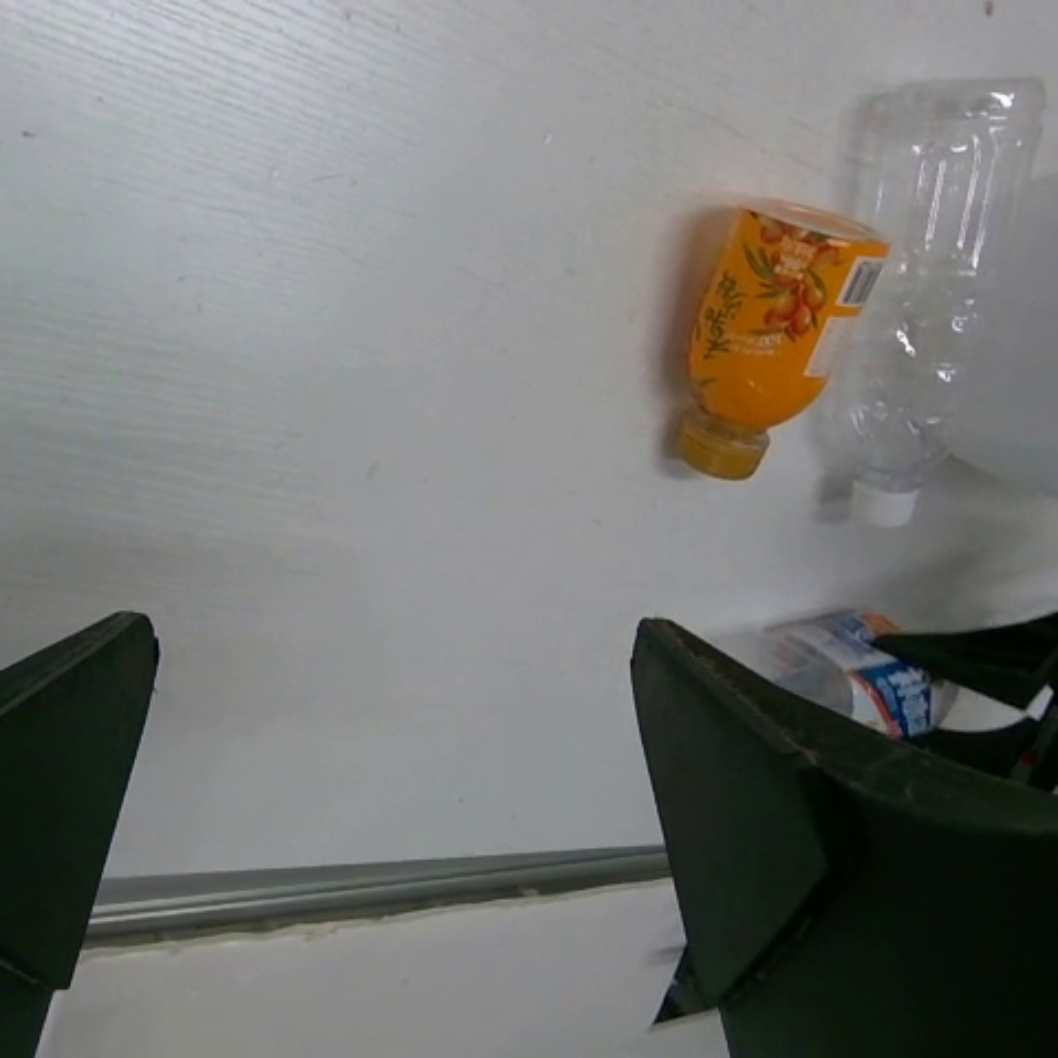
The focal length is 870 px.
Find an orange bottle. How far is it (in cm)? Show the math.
Location: (796, 274)
Edge pixels: (698, 313), (830, 368)
Size in pixels = √((830 - 698)² + (368 - 313)²) = 143 px
Physical size ≈ 5.9 cm
Depth = focal length · physical size / size in pixels = 870 · 5.9 / 143 = 35.9 cm
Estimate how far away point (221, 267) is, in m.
0.311
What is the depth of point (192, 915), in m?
0.411
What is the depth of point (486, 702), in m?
0.436
